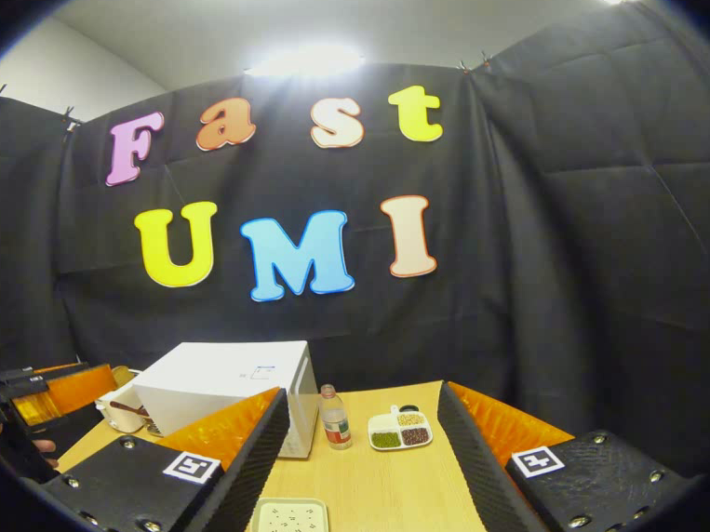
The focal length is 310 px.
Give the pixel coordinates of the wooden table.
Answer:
(377,494)

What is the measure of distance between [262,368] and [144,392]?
12.11 inches

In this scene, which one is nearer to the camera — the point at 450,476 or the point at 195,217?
the point at 450,476

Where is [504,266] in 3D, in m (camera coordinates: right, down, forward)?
(0.493, 0.001, 0.893)

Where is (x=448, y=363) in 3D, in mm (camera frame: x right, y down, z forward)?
(320, 378, 932)

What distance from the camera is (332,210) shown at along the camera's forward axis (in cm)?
92.4

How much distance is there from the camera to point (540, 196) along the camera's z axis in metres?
0.727

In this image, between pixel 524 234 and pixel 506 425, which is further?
pixel 524 234

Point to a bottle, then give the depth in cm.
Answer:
[334,418], 56.0 cm

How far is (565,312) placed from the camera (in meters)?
0.632

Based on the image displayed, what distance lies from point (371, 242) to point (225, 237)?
474 millimetres

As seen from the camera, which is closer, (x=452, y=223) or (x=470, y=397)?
(x=470, y=397)

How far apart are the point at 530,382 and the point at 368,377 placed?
0.521m

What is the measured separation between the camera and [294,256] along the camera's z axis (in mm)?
919

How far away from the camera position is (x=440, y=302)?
93.7 centimetres

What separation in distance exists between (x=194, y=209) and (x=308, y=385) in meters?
0.723

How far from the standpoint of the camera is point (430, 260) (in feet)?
3.087

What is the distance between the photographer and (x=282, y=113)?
905 millimetres

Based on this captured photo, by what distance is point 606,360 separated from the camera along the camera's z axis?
48.8cm
